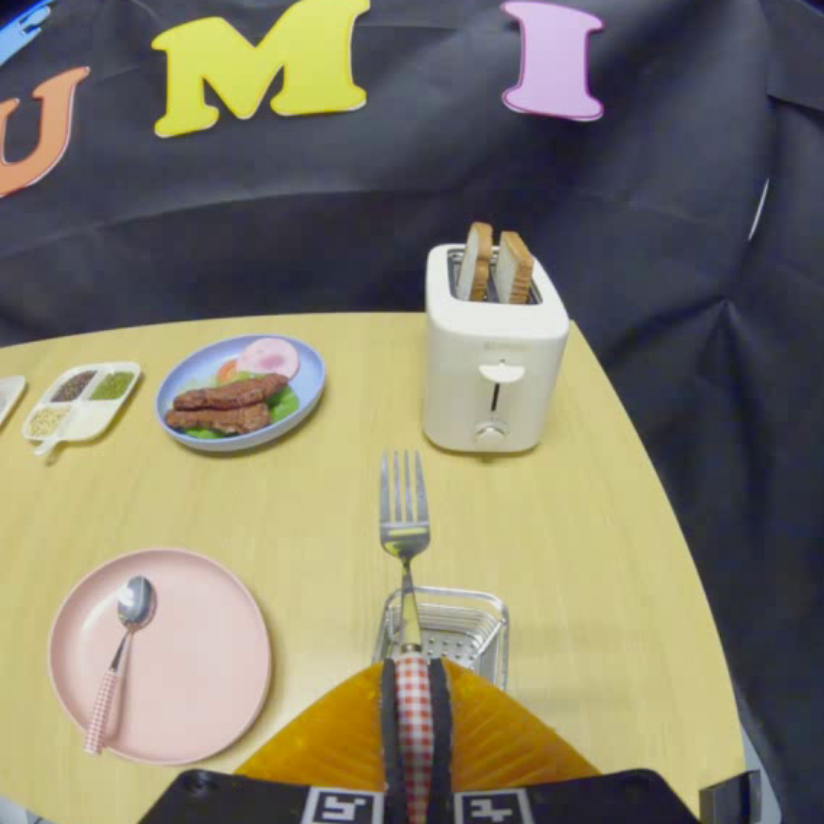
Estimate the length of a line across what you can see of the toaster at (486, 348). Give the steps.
True size ≈ 11.5 cm
Opposite edges: (427, 347), (562, 350)
Size in the image = √((562 - 427)² + (350 - 347)²) = 135 px
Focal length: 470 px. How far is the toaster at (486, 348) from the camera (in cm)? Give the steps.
Depth = focal length · true size / size in the image = 470 · 11.5 / 135 = 40.0 cm
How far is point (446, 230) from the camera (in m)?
0.66
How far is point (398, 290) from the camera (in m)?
0.74
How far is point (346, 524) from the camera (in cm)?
40.7
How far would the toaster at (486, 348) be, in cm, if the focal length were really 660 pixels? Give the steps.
Depth = focal length · true size / size in the image = 660 · 11.5 / 135 = 56.2 cm
